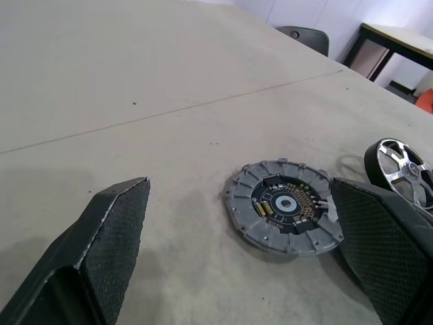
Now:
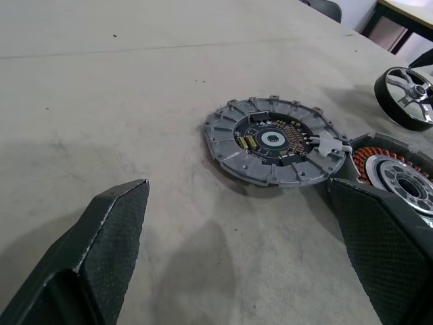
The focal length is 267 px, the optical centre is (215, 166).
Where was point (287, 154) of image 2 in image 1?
[300, 220]
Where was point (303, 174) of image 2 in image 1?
[317, 243]
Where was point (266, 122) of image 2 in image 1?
[278, 185]
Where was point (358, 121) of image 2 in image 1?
[357, 168]
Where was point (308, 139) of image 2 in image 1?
[316, 202]
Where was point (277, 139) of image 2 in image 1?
[289, 203]
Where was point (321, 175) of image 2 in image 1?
[333, 243]
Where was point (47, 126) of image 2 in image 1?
hidden
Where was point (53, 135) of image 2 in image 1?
hidden
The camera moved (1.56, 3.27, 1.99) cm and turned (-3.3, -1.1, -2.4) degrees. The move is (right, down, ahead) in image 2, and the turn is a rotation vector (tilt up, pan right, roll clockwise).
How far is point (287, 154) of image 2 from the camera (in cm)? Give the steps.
Same point in image 1: (300, 220)
Lens distortion: small
Without the rotation = (300, 220) rotated by (3.3, 1.1, 2.4) degrees = (303, 208)
Shift in y = 208 - 154 = 54 px
Pixels from centre = 208 - 166 = 42 px
Depth = (focal length * move down - pixels from centre * move ahead) / shift = (267 * 3.27 - 42 * 1.99) / 54 = (873.09 - 83.58) / 54 = 789.51 / 54 = 14.6 cm
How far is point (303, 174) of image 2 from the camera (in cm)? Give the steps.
Same point in image 1: (317, 243)
Lens distortion: small
Without the rotation = (317, 243) rotated by (3.3, 1.1, 2.4) degrees = (318, 231)
Shift in y = 231 - 174 = 57 px
Pixels from centre = 231 - 166 = 65 px
Depth = (focal length * move down - pixels from centre * move ahead) / shift = (267 * 3.27 - 65 * 1.99) / 57 = (873.09 - 129.35) / 57 = 743.74 / 57 = 13.0 cm
